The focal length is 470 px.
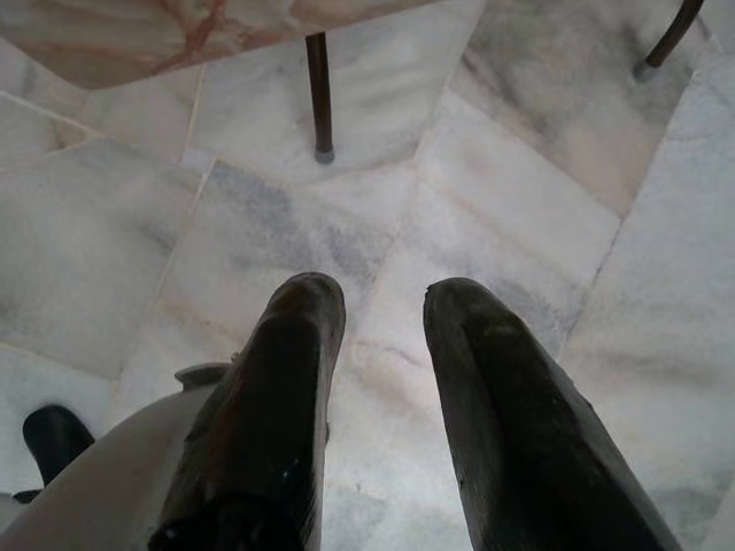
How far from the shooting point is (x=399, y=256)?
2.200 ft

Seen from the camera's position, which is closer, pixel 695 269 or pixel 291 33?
pixel 291 33

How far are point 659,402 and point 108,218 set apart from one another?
85.1 centimetres

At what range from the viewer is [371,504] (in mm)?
677

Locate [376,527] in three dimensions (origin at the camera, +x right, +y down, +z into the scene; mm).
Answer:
(17, 380, 679)

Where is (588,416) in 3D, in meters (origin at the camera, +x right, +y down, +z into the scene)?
(0.031, 0.020, 0.064)

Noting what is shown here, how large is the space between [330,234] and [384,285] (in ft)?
0.345

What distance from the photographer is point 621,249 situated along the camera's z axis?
69.1 cm

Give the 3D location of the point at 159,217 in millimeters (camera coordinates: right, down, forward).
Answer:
(-285, -70, 649)

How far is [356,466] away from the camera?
0.674 meters

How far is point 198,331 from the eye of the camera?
25.80 inches

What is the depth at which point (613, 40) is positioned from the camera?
0.679 m

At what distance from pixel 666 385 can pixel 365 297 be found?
479 millimetres

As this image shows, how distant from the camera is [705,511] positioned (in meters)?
0.718

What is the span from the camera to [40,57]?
0.320m

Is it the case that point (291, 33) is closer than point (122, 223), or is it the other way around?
point (291, 33)

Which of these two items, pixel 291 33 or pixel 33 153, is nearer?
pixel 291 33

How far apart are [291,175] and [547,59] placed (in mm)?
408

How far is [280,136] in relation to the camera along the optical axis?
2.149 ft

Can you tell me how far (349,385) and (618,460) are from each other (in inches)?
24.74

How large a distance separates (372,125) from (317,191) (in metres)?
0.123
